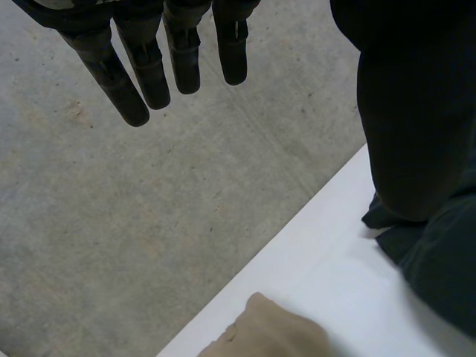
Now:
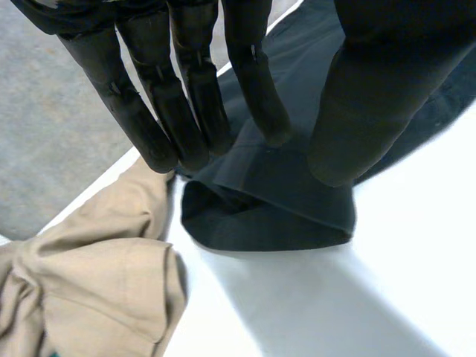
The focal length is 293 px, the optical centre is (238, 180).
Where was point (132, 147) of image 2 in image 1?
[228, 283]
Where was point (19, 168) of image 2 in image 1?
[105, 314]
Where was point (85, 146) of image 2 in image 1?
[177, 285]
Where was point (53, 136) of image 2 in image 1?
[146, 274]
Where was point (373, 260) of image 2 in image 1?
out of view
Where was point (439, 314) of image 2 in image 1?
out of view
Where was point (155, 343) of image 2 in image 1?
out of view
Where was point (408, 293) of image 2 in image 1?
out of view
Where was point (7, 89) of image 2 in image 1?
[109, 226]
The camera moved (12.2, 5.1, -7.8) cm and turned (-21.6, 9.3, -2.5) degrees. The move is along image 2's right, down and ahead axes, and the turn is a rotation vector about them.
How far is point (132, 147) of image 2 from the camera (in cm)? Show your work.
Same point in image 1: (228, 283)
Lens distortion: small
Corrected for the turn = (228, 283) rotated by (21.6, -9.3, 2.5) degrees = (179, 168)
Disparity in x = 179 - 132 = 47 px
Pixels from centre = 179 - 238 = -59 px
Depth = (focal length * move right - pixels from centre * move ahead) / disparity = (293 * 12.2 - (-59) * (-7.8)) / 47 = (3574.6 - 460.2) / 47 = 3114.4 / 47 = 66.3 cm
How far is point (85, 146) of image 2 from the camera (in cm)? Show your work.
Same point in image 1: (177, 285)
Lens distortion: small
Corrected for the turn = (177, 285) rotated by (21.6, -9.3, 2.5) degrees = (128, 169)
Disparity in x = 128 - 85 = 43 px
Pixels from centre = 128 - 238 = -110 px
Depth = (focal length * move right - pixels from centre * move ahead) / disparity = (293 * 12.2 - (-110) * (-7.8)) / 43 = (3574.6 - 858) / 43 = 2716.6 / 43 = 63.2 cm
